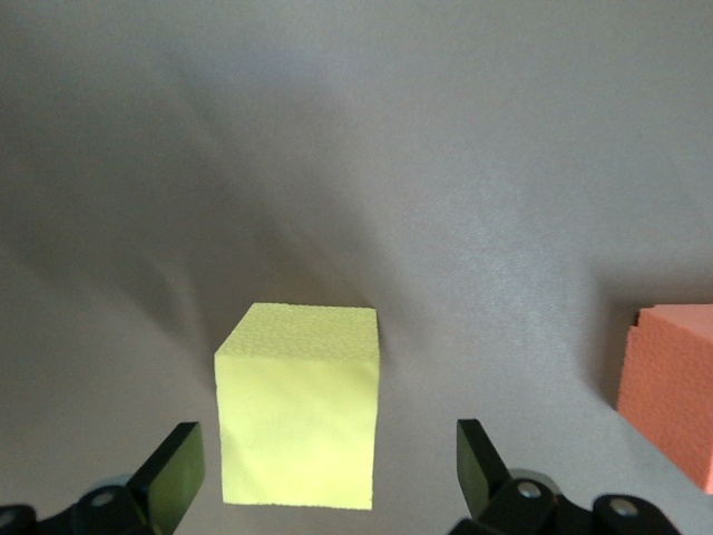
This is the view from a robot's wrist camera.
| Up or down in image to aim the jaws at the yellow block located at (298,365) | up |
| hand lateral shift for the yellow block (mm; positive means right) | -11 |
